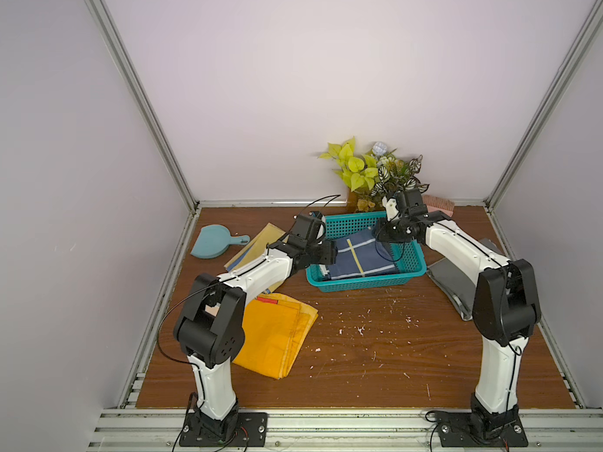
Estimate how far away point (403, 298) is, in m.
0.975
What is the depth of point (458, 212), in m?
1.204
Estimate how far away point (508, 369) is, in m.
0.585
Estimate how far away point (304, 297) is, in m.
0.982
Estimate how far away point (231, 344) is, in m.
0.522
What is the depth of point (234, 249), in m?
1.099
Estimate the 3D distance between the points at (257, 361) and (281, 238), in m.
0.347
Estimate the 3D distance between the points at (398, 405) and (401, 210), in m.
0.486
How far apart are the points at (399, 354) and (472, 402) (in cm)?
21.6
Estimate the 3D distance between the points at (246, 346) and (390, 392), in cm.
40.1
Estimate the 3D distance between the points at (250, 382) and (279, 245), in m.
0.400
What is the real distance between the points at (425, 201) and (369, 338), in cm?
60.7
